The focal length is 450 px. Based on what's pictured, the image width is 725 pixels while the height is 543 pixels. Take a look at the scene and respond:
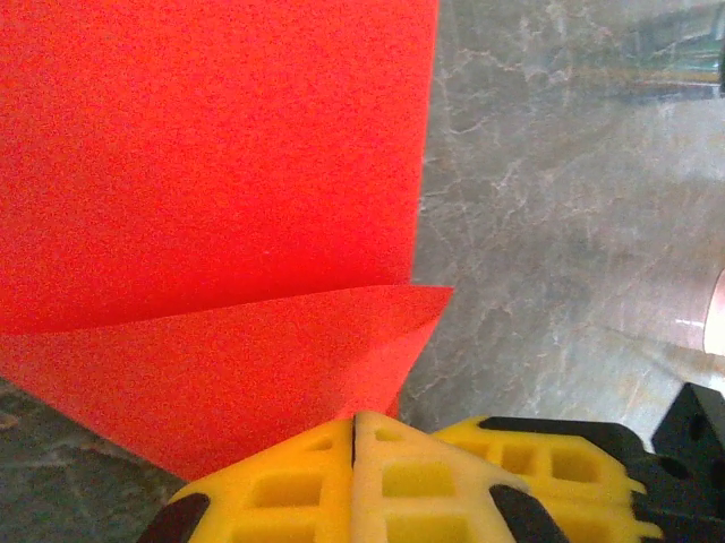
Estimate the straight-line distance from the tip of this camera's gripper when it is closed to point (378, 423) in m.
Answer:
0.012

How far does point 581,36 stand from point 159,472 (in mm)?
190

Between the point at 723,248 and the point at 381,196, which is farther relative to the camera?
the point at 723,248

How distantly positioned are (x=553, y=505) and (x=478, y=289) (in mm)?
67

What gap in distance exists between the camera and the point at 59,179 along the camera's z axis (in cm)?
6.2

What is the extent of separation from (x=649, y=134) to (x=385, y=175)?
19.9 cm

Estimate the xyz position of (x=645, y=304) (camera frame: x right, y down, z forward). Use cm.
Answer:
(18.3, 2.1, 28.0)

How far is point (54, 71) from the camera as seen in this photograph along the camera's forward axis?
2.37 inches

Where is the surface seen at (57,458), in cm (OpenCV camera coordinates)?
(-4.7, 2.9, 6.8)

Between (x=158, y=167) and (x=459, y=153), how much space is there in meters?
0.082

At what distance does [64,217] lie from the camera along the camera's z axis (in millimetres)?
63

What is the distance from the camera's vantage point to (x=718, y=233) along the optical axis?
410 mm

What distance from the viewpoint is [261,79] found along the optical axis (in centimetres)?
8.1

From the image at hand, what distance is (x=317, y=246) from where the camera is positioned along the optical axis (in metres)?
0.095

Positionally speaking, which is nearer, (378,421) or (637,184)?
(378,421)

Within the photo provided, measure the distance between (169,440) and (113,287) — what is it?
29mm

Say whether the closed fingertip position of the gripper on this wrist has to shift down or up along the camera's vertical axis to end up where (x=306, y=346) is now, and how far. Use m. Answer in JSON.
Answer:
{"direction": "up", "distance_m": 0.019}

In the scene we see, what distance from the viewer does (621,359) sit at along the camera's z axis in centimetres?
26.3

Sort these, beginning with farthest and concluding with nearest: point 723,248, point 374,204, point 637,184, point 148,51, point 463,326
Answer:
1. point 723,248
2. point 637,184
3. point 463,326
4. point 374,204
5. point 148,51

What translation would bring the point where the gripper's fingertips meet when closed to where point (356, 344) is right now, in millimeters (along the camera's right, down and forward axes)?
(-1, -18, 9)

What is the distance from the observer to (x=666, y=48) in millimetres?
226

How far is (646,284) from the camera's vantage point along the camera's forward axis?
0.275 m

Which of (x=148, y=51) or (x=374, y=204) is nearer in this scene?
(x=148, y=51)

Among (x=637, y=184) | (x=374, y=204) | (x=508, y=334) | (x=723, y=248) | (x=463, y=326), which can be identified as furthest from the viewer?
(x=723, y=248)

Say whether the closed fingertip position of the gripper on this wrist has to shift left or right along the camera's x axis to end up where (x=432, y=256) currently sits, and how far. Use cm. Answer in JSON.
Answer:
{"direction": "right", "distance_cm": 2.0}

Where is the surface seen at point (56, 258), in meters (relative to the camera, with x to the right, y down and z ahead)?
(-0.043, -0.002, 0.064)

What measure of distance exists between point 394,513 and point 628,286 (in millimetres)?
244
